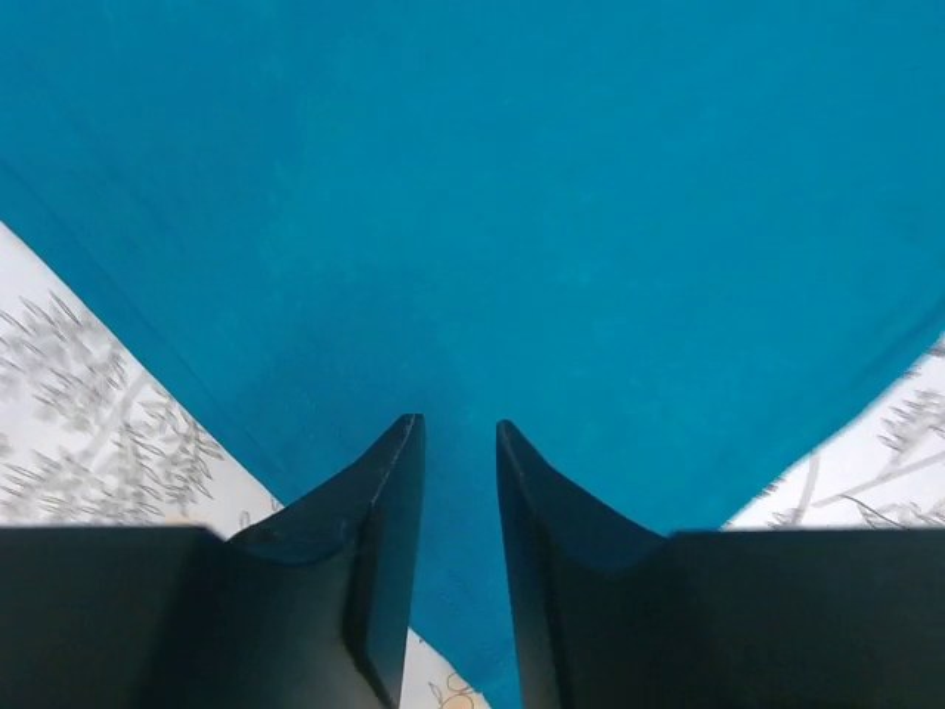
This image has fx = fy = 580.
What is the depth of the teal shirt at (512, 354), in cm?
17.9
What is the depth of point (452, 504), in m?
0.184
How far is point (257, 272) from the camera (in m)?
0.164
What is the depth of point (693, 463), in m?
0.186
